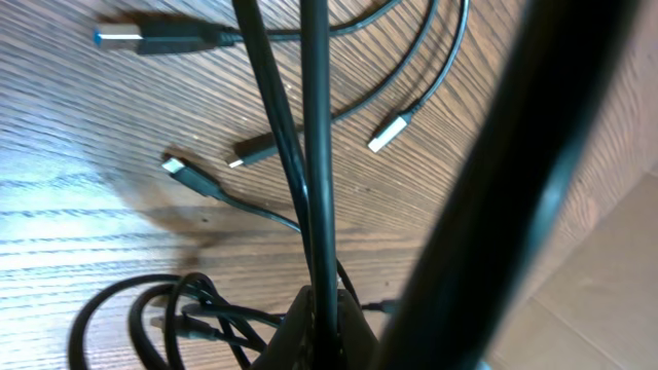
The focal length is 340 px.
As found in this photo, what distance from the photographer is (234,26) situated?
139mm

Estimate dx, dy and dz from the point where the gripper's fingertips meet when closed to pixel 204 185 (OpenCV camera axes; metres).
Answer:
(-0.063, -0.034, 0.075)

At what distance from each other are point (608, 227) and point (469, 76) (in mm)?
778

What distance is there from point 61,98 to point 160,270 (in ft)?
0.350

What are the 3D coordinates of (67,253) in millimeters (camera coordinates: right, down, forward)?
(-124, 32, 156)

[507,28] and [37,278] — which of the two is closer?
[37,278]

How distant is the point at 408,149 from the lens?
24.7cm

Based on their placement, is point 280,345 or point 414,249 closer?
point 280,345

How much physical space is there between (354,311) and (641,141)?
733mm

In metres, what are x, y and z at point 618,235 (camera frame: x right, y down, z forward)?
(0.654, 0.115, 0.750)

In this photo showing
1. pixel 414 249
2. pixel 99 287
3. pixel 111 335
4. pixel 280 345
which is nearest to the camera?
pixel 280 345

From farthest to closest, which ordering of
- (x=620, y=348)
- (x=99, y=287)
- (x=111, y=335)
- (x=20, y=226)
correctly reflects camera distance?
(x=620, y=348) > (x=111, y=335) > (x=99, y=287) > (x=20, y=226)

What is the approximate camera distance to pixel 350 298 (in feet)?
0.276

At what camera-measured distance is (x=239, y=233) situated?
20.6 centimetres

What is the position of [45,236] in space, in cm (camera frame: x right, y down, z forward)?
(-12.7, 2.3, 14.7)

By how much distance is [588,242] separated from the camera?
2.571 feet

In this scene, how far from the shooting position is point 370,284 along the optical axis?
336mm

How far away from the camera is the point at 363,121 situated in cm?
20.8

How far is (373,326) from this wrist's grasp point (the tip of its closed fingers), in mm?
332

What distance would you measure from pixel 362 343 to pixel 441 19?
193 millimetres

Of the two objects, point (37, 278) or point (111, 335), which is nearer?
point (37, 278)

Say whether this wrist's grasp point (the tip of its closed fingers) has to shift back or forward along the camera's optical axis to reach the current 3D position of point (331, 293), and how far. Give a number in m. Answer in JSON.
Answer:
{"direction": "back", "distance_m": 0.026}

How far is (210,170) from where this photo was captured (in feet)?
0.563

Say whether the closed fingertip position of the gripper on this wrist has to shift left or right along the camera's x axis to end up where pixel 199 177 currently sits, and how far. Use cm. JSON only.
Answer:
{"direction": "left", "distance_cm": 6.4}

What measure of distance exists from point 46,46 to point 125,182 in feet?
0.199

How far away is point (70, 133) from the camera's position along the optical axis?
0.427ft
